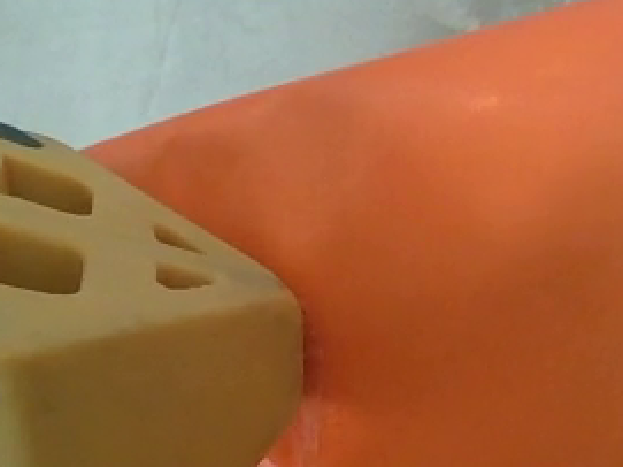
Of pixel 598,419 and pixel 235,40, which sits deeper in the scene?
pixel 235,40
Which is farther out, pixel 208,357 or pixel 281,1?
pixel 281,1
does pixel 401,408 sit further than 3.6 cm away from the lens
yes
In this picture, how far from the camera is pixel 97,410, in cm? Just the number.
6.7
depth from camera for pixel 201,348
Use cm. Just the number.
7.7
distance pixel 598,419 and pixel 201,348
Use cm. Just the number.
3.3
